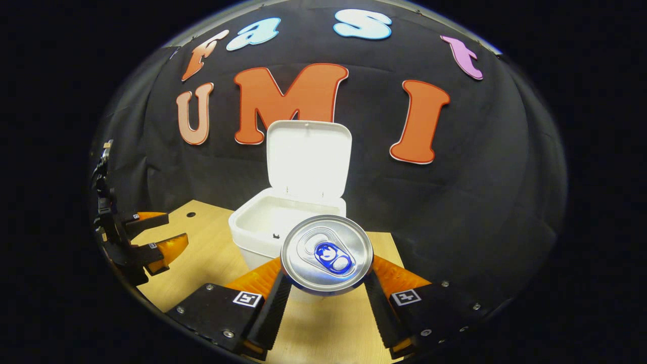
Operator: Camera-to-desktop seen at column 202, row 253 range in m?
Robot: 0.418
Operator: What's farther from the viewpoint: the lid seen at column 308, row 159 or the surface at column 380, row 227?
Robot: surface at column 380, row 227
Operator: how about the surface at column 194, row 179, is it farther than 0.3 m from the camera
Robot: Yes
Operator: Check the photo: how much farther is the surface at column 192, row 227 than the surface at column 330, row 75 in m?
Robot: 0.207
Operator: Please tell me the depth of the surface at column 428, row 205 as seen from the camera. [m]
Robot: 0.536
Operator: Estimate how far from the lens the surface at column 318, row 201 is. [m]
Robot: 0.382
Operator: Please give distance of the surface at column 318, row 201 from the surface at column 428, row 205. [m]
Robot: 0.451
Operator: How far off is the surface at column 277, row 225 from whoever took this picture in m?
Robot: 0.435
